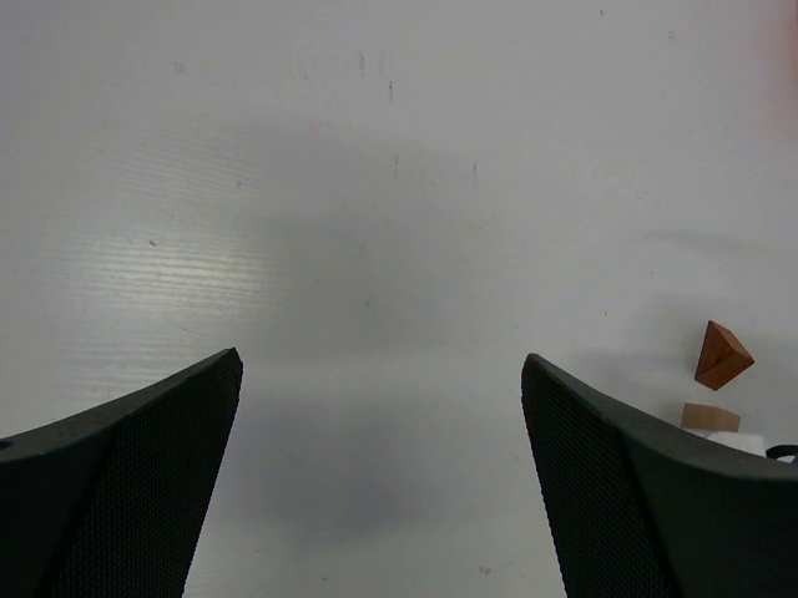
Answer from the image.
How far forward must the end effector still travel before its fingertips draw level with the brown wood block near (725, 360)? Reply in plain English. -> The forward distance from the fingertips along the gripper's pointing direction to the brown wood block near (725, 360) is 151 millimeters.
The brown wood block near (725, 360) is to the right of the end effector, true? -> Yes
